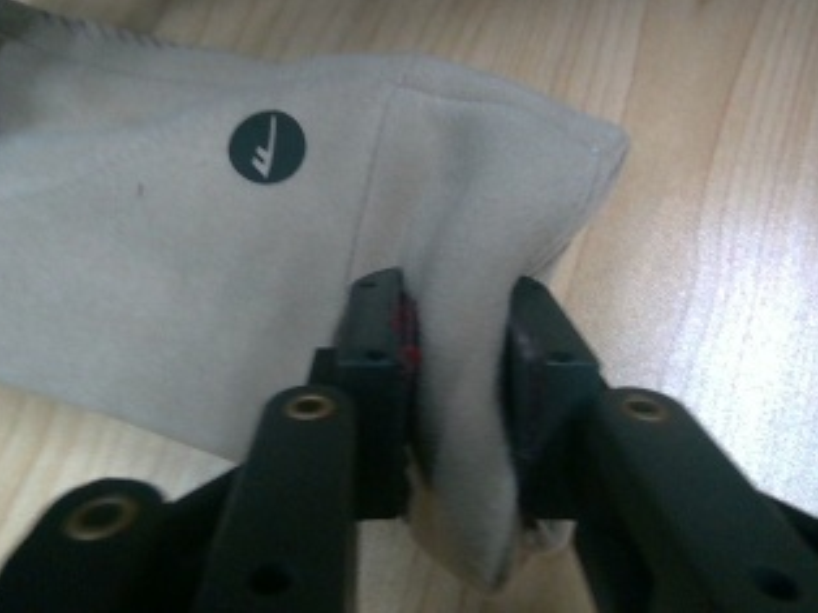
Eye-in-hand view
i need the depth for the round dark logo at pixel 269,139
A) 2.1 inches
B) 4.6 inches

B

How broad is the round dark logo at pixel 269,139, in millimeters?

16 millimeters

